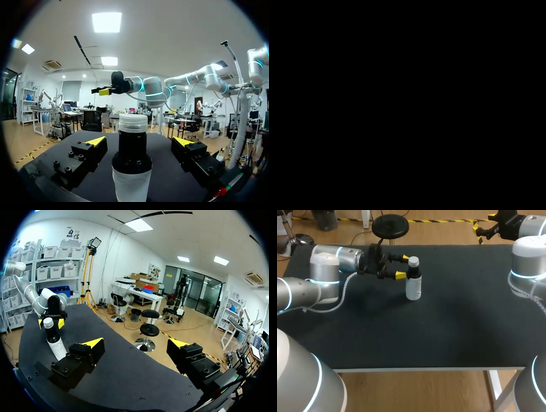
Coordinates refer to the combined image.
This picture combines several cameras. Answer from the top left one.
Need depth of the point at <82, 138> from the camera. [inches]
18.4 inches or so.

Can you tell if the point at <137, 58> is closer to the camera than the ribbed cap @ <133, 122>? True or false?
False.

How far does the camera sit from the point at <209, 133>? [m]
2.572 meters, roughly.

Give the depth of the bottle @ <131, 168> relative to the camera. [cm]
Close to 8.7 centimeters.

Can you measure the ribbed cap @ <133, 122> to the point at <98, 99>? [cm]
Best guess: 425.4 centimeters.

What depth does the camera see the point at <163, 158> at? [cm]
Roughly 32.0 centimeters from the viewpoint.

